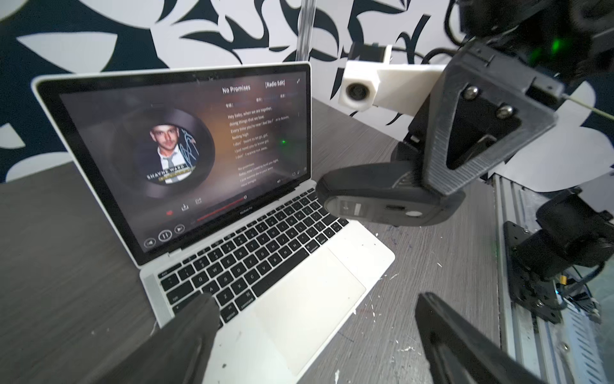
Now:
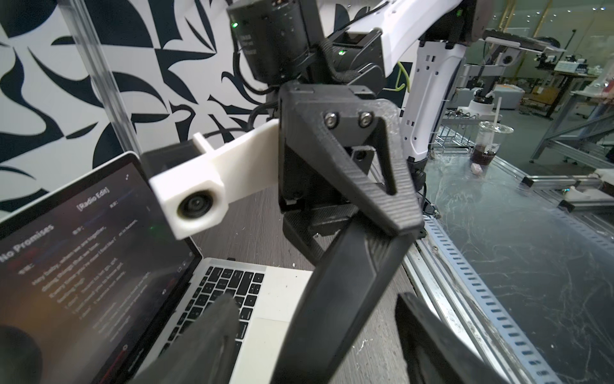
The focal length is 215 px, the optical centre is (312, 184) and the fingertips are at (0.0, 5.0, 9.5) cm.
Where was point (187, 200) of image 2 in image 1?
[355, 85]
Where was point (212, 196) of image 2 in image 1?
[367, 93]
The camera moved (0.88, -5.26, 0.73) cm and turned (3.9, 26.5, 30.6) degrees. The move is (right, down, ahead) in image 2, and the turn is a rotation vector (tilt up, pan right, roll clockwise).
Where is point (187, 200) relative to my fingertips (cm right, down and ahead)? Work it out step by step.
Match in image 1: (355, 85)
Lens distortion: small, but non-square pixels can throw off triangulation
Depth by eye ~ 11.6 cm
Right of the camera = (x - centre x) * depth / focal length = (187 - 312) * 11.6 / 215 = -6.7 cm
Down from the camera = (y - centre y) * depth / focal length = (200 - 184) * 11.6 / 215 = 0.9 cm
Offset = (right, down, depth) - fingertips = (-6.7, 0.9, 11.6) - (0.0, 5.0, 9.5) = (-6.7, -4.1, 2.1) cm
Between the fingers? no
